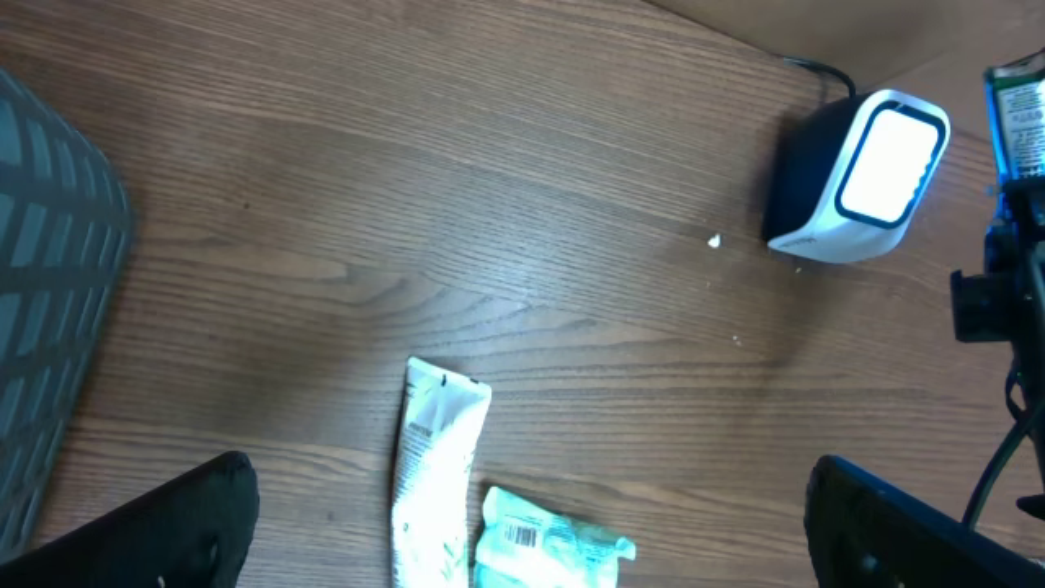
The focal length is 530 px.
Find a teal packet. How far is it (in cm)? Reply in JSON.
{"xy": [542, 549], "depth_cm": 35.8}
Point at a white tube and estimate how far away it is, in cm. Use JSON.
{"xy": [448, 399], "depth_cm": 33.6}
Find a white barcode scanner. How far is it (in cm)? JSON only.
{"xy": [858, 157], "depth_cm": 38.3}
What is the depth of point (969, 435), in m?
0.528
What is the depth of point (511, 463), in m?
0.394
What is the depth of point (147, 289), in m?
0.326
